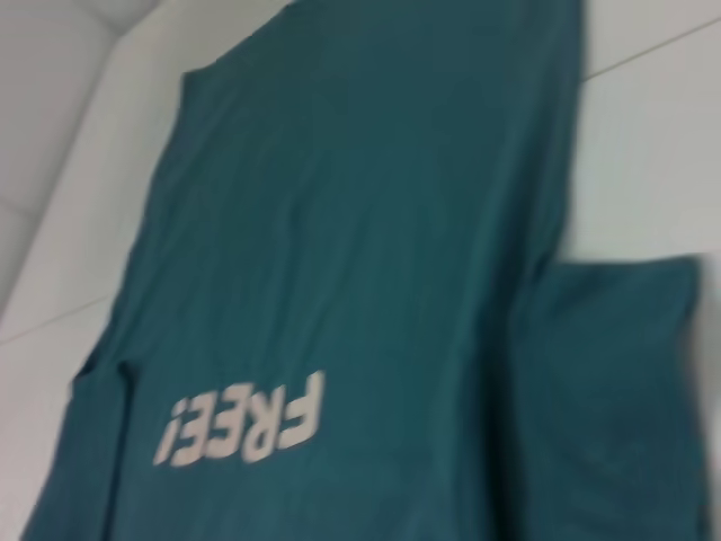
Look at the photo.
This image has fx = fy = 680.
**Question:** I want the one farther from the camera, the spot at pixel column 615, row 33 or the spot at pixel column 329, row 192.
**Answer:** spot at pixel column 329, row 192

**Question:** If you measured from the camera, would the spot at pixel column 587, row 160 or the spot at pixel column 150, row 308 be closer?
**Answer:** spot at pixel column 587, row 160

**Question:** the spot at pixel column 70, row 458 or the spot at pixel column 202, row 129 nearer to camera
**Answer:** spot at pixel column 70, row 458

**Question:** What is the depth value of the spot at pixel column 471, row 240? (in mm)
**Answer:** 411

